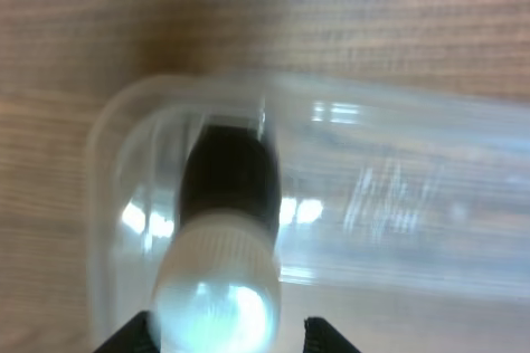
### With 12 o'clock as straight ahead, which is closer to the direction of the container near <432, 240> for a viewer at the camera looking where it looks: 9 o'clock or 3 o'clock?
3 o'clock

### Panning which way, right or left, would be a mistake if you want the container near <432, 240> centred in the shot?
left

